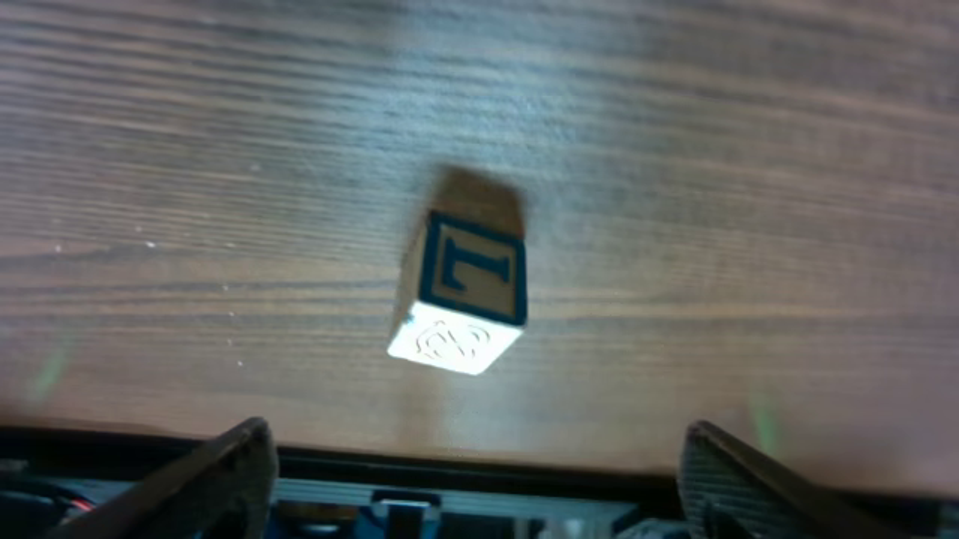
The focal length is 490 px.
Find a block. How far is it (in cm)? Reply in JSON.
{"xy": [460, 304], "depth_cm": 11.8}
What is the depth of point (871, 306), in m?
0.155
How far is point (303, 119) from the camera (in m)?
0.110
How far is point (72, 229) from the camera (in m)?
0.146
